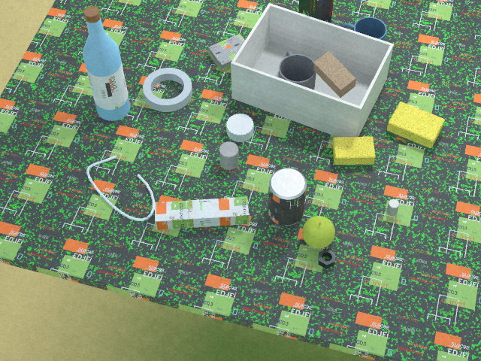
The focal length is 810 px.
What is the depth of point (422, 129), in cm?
174.4
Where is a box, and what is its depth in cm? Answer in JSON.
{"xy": [201, 213], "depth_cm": 163.6}
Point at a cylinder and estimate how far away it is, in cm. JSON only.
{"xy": [228, 156], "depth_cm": 169.7}
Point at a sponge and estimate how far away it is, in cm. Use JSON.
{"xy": [415, 125], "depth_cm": 175.0}
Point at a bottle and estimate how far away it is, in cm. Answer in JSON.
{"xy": [104, 69], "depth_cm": 167.2}
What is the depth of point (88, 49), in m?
1.648
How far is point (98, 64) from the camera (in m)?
1.657
